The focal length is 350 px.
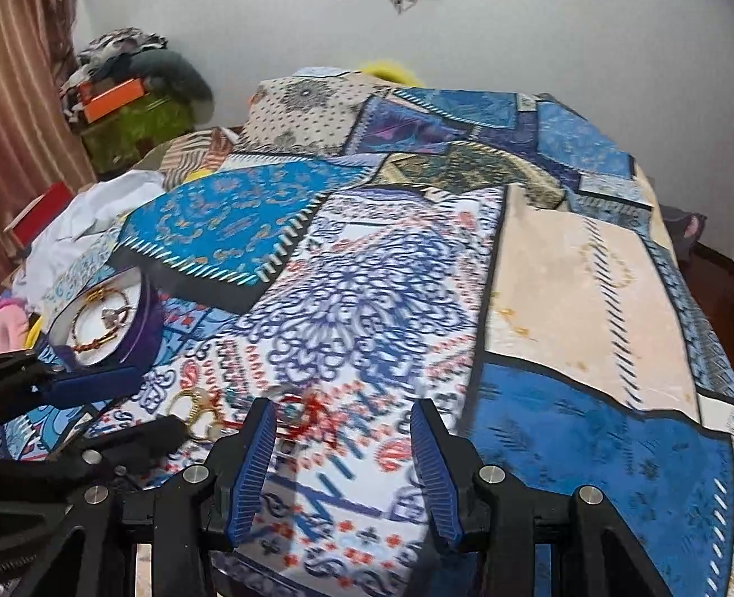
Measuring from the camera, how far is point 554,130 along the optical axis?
55.0cm

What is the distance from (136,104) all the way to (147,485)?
5.500 ft

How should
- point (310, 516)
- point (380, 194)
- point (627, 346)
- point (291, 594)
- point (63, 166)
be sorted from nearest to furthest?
point (291, 594) → point (310, 516) → point (627, 346) → point (380, 194) → point (63, 166)

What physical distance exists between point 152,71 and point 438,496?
1.786 m

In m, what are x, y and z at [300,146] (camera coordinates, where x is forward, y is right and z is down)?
(0.543, -0.108, -0.260)

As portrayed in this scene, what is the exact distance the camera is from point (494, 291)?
0.202 metres

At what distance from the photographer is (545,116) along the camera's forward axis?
0.579 meters

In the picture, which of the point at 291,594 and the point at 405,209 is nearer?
the point at 291,594

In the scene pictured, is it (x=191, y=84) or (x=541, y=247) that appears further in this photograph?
(x=191, y=84)

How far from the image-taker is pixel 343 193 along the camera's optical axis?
0.323m

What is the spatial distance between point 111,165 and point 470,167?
172.5 cm

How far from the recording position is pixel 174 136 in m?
1.414

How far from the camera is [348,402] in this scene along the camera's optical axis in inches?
5.70

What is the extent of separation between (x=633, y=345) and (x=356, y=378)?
0.190 m

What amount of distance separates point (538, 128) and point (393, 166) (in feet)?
1.236

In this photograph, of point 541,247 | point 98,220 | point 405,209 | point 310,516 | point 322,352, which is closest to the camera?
point 310,516

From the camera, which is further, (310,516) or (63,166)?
(63,166)

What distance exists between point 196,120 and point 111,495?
6.629 ft

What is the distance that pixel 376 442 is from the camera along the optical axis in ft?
0.433

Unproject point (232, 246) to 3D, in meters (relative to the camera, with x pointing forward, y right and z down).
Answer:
(0.292, -0.119, -0.048)

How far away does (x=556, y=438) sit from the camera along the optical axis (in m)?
0.123

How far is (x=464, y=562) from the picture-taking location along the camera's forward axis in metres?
0.083

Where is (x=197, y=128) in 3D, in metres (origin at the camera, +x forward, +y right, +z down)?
(1.593, -0.914, -0.967)
